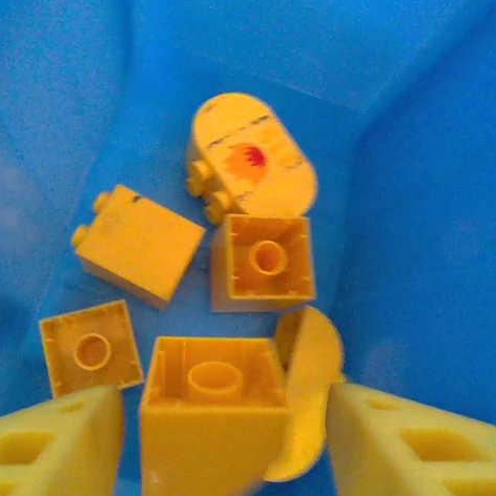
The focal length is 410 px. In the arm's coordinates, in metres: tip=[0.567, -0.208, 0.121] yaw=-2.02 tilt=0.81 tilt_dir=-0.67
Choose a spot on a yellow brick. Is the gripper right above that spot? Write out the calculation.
Yellow brick: pixel (209, 412)
Where the gripper would land: (223, 407)
Error right in the picture ≈ -0.005 m
Error up in the picture ≈ -0.001 m
Picture right, in the arm's axes = (cos(yaw), sin(yaw)) = (cos(-2.02), sin(-2.02)) = (-0.434, -0.901)
Picture up, in the arm's axes = (-sin(yaw), cos(yaw)) = (0.901, -0.434)
Move = error right · picture right + error up · picture up = -0.005 · (-0.434, -0.901) + (-0.001) · (0.901, -0.434) = (0.001, 0.005) m
Target = tip + move = (0.567, -0.208) + (0.001, 0.005) = (0.568, -0.203) m
Length of the move = √(0.001² + 0.005²) = 0.005 m
Lined up (within 0.02 m)? 0.005 < 0.02, so yes
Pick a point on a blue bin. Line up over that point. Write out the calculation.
Blue bin: pixel (456, 207)
Where the gripper would land: (223, 407)
Error right in the picture ≈ 0.076 m
Error up in the picture ≈ 0.058 m
Picture right, in the arm's axes = (cos(yaw), sin(yaw)) = (cos(-2.02), sin(-2.02)) = (-0.434, -0.901)
Picture up, in the arm's axes = (-sin(yaw), cos(yaw)) = (0.901, -0.434)
Move = error right · picture right + error up · picture up = 0.076 · (-0.434, -0.901) + 0.058 · (0.901, -0.434) = (0.019, -0.094) m
Target = tip + move = (0.567, -0.208) + (0.019, -0.094) = (0.586, -0.302) m
Length of the move = √(0.019² + (-0.094)²) = 0.096 m
Lined up before moving (within 0.02 m)? 0.096 ≥ 0.02, so no
